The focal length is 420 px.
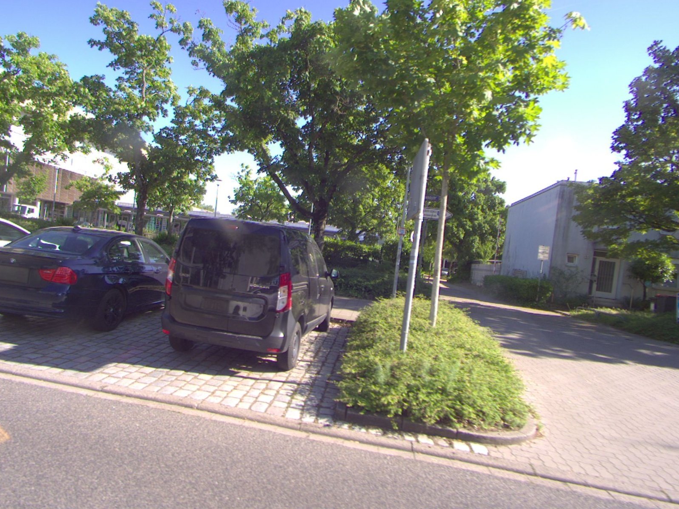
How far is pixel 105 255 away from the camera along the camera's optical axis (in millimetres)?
5998

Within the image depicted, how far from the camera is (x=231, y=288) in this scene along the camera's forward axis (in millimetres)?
4785

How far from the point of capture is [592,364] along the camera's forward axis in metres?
8.04

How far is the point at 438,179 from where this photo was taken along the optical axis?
6146mm

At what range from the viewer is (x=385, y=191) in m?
18.1

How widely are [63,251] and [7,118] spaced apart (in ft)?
55.2

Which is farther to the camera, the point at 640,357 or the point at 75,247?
the point at 640,357

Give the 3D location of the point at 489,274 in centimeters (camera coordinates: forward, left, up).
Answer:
(3518, -1228, -160)

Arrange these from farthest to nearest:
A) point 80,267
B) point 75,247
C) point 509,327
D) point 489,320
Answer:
point 489,320
point 509,327
point 75,247
point 80,267

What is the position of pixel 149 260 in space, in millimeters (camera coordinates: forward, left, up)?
(7145, 3332, -94)

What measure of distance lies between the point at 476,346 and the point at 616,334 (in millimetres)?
10917

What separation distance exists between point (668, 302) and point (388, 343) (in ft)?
61.4

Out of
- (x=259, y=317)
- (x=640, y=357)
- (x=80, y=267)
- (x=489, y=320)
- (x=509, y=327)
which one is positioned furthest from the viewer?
(x=489, y=320)

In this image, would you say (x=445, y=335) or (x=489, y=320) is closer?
(x=445, y=335)

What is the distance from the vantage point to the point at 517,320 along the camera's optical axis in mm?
14013

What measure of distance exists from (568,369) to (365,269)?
8.97 m

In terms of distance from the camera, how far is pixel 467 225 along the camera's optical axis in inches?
1660

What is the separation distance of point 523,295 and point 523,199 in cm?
945

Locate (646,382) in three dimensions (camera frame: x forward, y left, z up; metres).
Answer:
(7.26, -5.11, -2.06)

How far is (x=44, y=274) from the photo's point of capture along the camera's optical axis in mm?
5197

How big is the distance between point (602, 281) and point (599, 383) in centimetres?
1924

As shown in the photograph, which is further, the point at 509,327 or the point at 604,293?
the point at 604,293

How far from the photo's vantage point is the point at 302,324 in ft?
18.8
